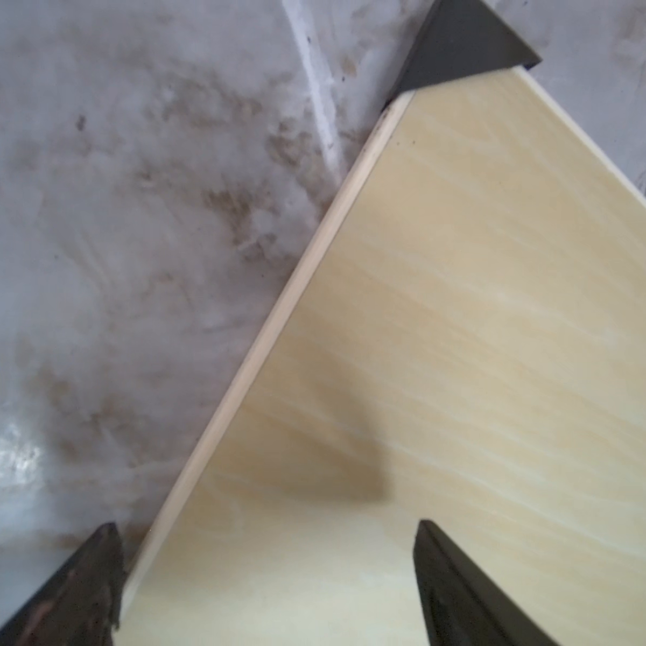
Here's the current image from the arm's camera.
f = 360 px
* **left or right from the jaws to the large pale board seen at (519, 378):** right
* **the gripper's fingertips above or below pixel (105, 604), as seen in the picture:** above
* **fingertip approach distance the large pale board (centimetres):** 3.6
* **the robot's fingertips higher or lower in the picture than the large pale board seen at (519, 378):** lower
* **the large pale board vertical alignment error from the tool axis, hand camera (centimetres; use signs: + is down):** -2.2
